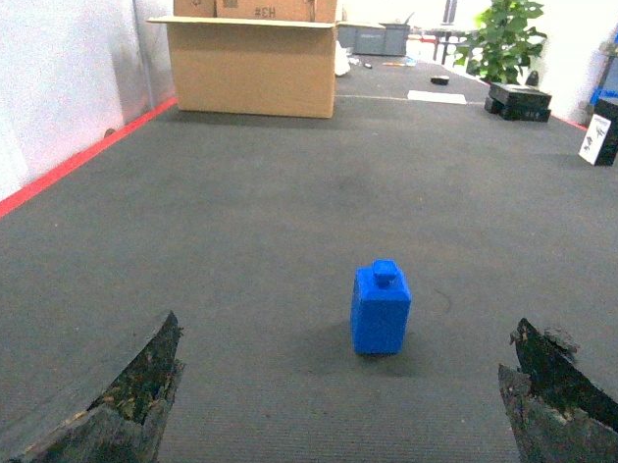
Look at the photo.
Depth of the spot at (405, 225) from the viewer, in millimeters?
I'd estimate 610 mm.
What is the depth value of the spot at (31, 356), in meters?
Depth: 0.368 m.
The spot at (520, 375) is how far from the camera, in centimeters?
Somewhere near 9.3 cm.
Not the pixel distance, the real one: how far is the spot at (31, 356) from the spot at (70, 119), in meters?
About 0.625 m.
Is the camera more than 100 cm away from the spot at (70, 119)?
No.
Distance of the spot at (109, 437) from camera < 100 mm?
Yes.
